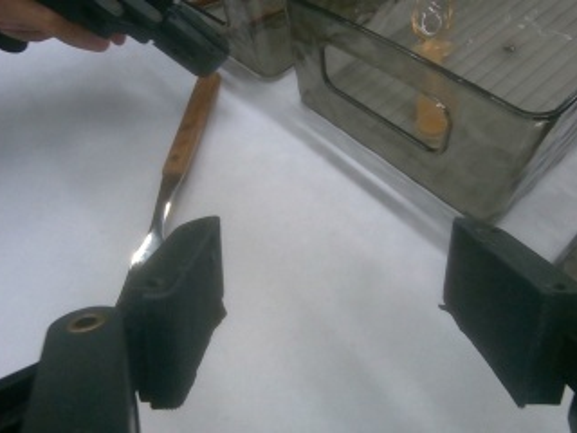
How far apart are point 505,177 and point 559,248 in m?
0.055

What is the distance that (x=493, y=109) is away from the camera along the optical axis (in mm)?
142

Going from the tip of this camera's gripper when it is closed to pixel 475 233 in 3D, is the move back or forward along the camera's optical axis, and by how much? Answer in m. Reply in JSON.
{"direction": "back", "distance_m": 0.024}

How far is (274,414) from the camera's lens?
16.6 cm

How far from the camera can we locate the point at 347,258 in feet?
0.657

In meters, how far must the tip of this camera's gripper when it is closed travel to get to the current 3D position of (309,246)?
0.096

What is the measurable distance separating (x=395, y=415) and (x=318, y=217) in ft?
0.339

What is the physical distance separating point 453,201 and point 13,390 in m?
0.190

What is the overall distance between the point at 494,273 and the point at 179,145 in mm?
208

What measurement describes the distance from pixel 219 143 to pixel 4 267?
146 mm

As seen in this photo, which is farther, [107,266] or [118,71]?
[118,71]

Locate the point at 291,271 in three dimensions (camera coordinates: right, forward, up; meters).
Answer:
(0.002, 0.201, -0.028)

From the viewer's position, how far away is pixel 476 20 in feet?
0.934

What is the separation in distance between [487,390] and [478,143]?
0.334 feet

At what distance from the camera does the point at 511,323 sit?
75 mm

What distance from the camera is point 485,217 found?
0.191 meters

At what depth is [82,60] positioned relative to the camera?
1.112ft

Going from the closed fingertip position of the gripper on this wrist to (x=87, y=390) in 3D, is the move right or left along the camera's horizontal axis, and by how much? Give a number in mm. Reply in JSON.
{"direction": "left", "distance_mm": 38}

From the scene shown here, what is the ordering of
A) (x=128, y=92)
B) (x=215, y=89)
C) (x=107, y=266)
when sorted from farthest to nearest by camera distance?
1. (x=128, y=92)
2. (x=215, y=89)
3. (x=107, y=266)

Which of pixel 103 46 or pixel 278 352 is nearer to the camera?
pixel 278 352

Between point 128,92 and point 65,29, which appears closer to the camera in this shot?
point 65,29

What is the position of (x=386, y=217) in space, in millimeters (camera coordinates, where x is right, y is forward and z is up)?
(53, 210, 0)

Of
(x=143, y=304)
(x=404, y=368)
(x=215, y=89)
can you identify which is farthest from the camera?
(x=215, y=89)

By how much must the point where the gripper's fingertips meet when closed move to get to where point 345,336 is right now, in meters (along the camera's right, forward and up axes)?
(0.014, 0.067, -0.048)

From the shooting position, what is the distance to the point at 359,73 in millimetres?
273

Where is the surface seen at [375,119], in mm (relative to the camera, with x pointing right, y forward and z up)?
(47, 208, 52)

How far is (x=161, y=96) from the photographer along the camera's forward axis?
0.972ft
